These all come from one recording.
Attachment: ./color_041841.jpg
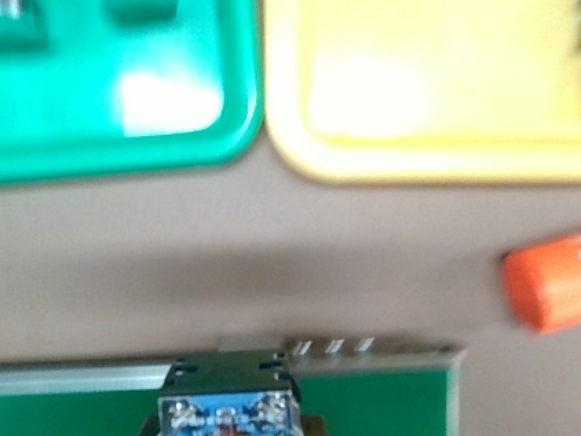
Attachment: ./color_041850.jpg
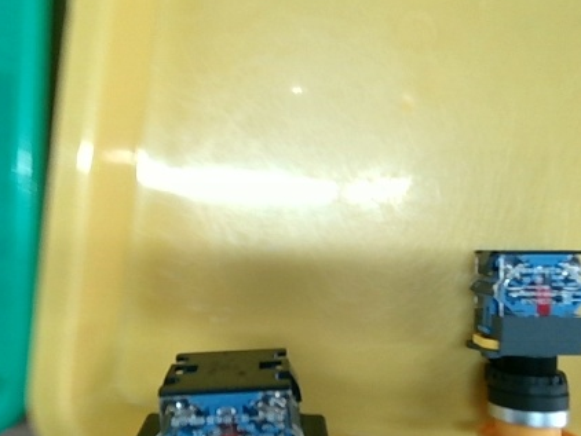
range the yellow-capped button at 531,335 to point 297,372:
9 cm
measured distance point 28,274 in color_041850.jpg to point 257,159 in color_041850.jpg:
10 cm
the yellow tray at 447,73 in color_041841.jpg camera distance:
30 cm
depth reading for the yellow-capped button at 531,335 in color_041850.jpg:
20 cm
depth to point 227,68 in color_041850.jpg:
23 cm
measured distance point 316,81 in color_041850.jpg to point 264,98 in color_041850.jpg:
2 cm
